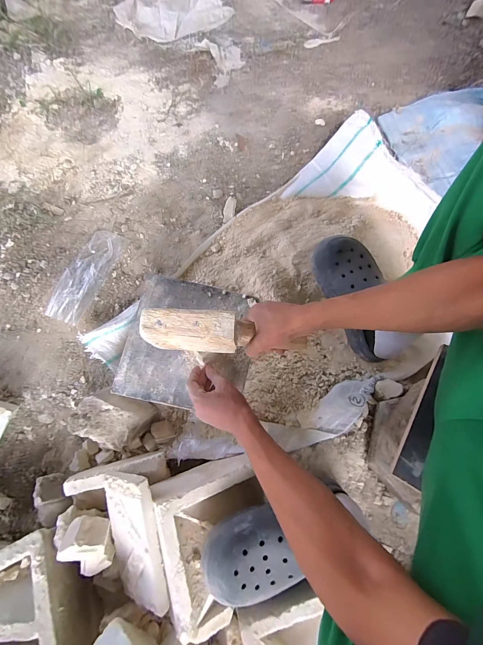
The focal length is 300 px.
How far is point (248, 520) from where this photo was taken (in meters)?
0.450

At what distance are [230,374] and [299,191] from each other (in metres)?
0.489

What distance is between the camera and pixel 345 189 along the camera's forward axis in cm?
74.0

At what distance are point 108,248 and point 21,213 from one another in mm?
235

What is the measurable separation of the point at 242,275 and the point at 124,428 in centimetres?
37.5

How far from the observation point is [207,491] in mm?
468

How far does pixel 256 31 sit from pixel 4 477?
51.75 inches

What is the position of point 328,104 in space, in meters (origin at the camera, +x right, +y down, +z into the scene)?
(0.239, -0.600, 0.817)

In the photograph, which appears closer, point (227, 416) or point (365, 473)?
point (227, 416)

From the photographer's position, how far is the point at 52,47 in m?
0.868

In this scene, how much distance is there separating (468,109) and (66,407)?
1211mm

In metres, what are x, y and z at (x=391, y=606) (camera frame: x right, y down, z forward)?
(0.115, 0.217, 0.227)

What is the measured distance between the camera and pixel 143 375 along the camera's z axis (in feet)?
1.859

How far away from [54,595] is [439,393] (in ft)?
2.089

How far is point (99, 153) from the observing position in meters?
0.785

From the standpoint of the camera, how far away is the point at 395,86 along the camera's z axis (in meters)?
0.833

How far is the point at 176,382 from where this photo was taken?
0.568 meters

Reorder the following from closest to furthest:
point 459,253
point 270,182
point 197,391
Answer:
point 459,253, point 197,391, point 270,182

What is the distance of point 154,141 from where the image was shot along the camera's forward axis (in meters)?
0.798

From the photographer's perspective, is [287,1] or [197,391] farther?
[287,1]

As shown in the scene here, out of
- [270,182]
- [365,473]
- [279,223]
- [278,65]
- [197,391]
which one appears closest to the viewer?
[197,391]

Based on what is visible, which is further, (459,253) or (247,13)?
(247,13)

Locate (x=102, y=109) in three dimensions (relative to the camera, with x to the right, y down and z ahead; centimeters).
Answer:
(-38.4, -58.9, 82.2)
